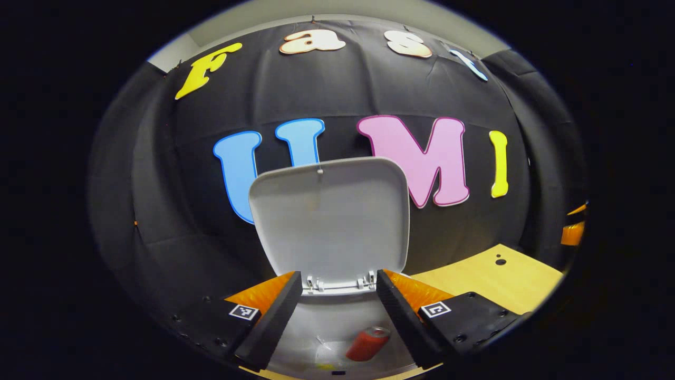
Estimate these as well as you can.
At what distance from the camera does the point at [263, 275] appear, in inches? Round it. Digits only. 21
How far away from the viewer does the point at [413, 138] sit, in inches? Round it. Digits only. 16
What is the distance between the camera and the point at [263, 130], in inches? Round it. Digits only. 16
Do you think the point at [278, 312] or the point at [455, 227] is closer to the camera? point at [278, 312]
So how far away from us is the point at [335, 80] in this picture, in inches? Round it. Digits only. 14
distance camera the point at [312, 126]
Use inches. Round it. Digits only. 16
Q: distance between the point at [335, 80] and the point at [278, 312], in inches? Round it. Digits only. 21
